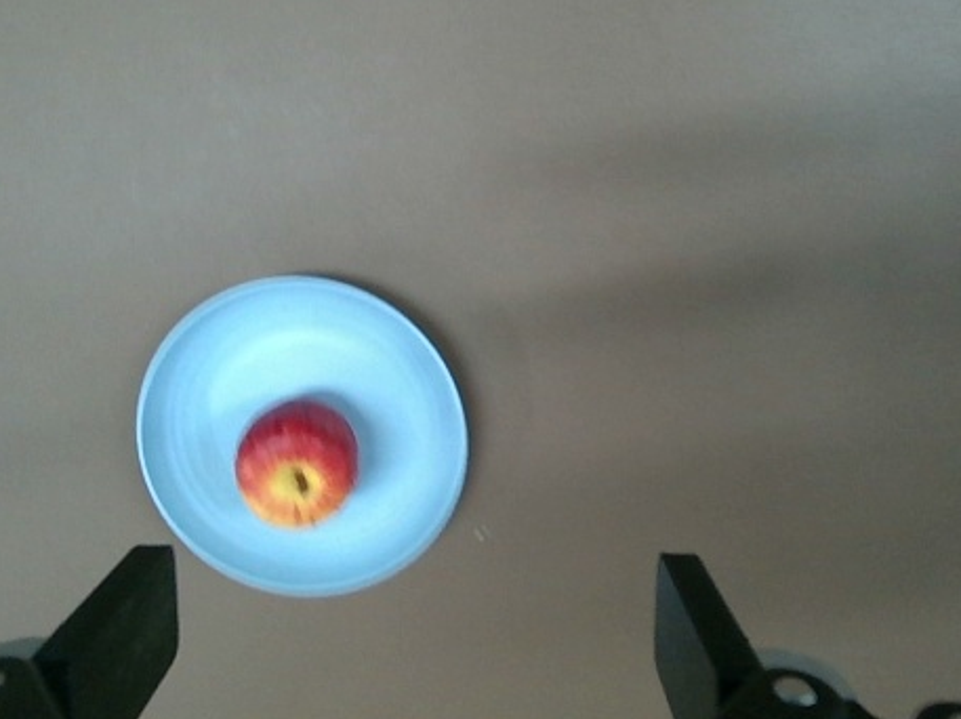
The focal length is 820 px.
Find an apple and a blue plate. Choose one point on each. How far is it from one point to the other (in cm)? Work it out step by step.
Apple: at (297, 463), depth: about 45.0 cm
Blue plate: at (398, 387), depth: about 50.0 cm
Gap across the image: about 6.3 cm
Depth gap = 50.0 - 45.0 = 5.0 cm
Total distance = sqrt(gap across the image^2 + depth gap^2) = sqrt(6.3^2 + 5.0^2) = 8.0 cm
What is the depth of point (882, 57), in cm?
47.2
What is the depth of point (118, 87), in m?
0.48
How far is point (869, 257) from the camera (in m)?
0.49
